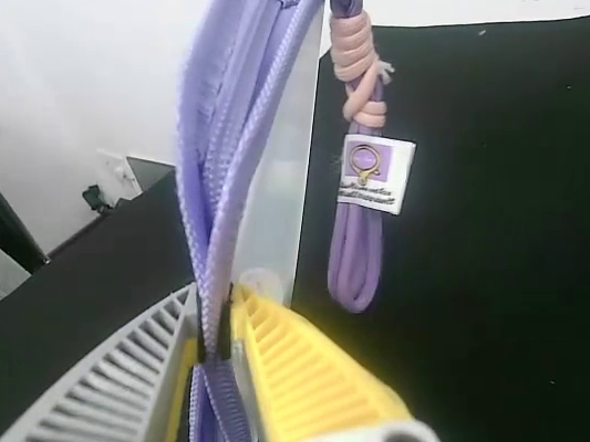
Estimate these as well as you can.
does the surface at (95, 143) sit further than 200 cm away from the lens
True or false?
False

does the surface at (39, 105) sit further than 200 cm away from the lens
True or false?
False

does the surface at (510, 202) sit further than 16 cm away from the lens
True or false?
True

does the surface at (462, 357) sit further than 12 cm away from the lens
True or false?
True

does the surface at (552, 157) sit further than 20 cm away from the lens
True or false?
True

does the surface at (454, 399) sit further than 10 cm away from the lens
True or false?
True

